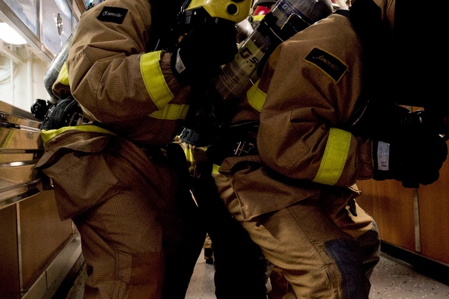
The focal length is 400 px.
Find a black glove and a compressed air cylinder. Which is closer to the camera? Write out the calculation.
Black glove: pixel (409, 157), depth: about 106.3 cm
Compressed air cylinder: pixel (272, 35), depth: about 124.1 cm
Depths: 106.3 < 124.1
Closer: black glove
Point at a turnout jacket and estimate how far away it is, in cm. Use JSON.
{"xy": [112, 105], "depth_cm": 112.6}
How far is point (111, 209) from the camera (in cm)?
118.9
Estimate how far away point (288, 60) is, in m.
1.16
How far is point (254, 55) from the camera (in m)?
1.24
